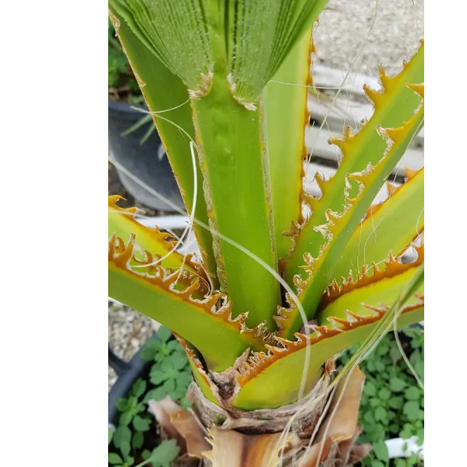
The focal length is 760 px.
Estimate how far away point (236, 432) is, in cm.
84.4
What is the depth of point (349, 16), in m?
0.840
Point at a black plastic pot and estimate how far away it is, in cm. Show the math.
Pixel: (140, 159)
Endpoints: (108, 100), (168, 211)
Apparent size = sqrt((168 - 108)^2 + (211 - 100)^2) = 126 px
Actual size: about 15.9 cm
Depth = focal length * actual size / apparent size = 760 * 15.9 / 126 = 95.9 cm
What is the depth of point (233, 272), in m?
0.737
